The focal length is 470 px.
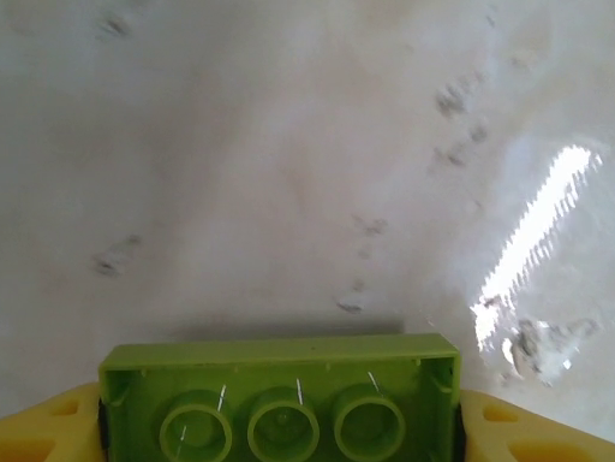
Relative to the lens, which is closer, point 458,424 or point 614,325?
point 458,424

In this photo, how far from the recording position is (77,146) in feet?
0.33

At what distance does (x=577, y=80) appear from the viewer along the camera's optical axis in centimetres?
9.8

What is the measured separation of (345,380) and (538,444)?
3.2 cm

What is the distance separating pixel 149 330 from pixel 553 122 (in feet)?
0.32

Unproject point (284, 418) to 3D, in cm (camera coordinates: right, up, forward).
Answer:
(-0.4, -3.4, 8.6)

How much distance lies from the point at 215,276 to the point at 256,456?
3.8 centimetres

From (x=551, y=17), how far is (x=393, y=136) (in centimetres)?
3.8

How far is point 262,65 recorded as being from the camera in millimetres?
99

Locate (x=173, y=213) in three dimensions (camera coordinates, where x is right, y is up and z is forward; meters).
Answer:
(-0.029, 0.004, 0.102)

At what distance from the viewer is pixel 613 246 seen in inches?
3.95

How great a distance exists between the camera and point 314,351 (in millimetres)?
84

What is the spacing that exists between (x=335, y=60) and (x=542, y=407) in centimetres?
8.6

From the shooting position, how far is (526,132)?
0.326 feet

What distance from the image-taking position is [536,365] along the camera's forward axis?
0.10 m

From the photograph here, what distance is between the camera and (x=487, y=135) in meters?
0.10

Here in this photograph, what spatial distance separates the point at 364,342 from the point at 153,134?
62mm

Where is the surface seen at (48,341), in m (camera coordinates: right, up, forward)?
(-0.060, -0.025, 0.105)

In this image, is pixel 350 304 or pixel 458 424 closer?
pixel 458 424

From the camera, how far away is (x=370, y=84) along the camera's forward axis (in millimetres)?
99
